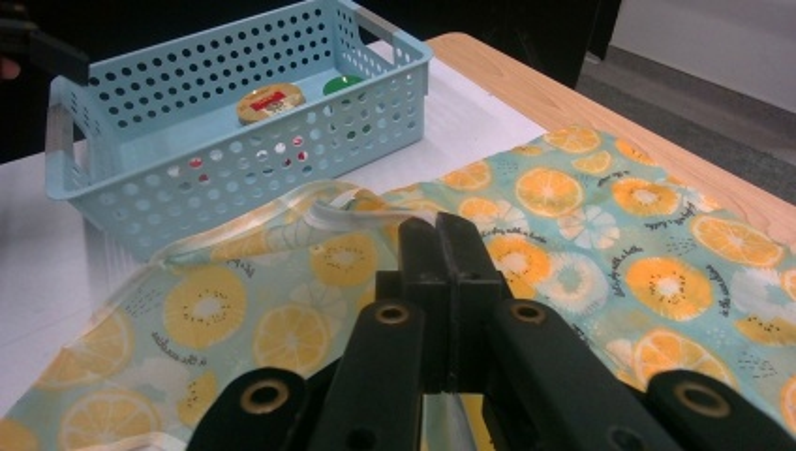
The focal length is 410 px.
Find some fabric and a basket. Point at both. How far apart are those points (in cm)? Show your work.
Fabric: at (614, 245), depth ≈ 28.3 cm
Basket: at (173, 170), depth ≈ 28.0 cm
Difference across the image ≈ 31.0 cm
Depth difference = 28.3 - 28.0 = 0.3 cm
Distance = √(difference across the image² + depth difference²) = √(31.0² + 0.3²) = 31.0 cm
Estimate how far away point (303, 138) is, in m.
0.318
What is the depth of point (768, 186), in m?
1.141
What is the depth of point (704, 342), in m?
0.231
